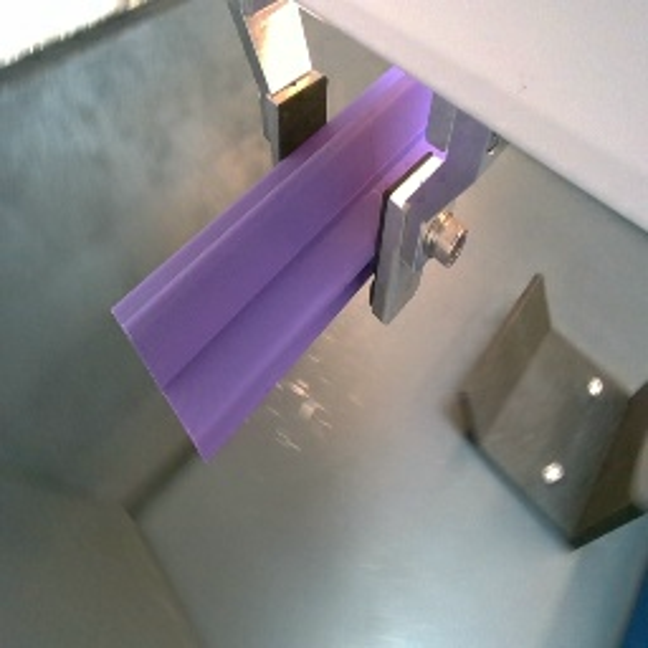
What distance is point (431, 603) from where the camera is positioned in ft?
0.825

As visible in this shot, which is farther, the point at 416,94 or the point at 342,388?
the point at 342,388

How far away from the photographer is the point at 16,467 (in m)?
0.227

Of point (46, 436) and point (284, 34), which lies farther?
point (46, 436)

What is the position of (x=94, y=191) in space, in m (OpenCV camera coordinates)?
(-0.140, -0.064, 0.249)

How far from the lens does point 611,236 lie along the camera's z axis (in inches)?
15.97

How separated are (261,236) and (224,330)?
0.023 m

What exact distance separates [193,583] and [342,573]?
96 mm

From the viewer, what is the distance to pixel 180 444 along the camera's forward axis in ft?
0.913

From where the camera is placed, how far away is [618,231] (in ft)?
1.343

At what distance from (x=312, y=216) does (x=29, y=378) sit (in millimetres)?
204

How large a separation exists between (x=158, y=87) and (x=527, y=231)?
13.98 inches

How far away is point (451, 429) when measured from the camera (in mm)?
305

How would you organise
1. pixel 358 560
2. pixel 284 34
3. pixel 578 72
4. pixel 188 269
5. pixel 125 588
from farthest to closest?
pixel 358 560
pixel 125 588
pixel 284 34
pixel 188 269
pixel 578 72

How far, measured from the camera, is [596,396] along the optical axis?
1.029 feet

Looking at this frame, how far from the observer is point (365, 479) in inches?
11.21

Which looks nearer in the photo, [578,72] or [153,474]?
[578,72]

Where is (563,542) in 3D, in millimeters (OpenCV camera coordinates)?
(170, 112, 271)

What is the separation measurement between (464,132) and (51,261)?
240mm

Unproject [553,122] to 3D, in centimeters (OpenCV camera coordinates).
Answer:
(3.5, -2.3, 5.8)

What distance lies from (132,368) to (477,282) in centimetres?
29.8

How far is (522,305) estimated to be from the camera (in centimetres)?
31.3

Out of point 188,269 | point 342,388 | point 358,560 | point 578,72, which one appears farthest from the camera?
point 342,388
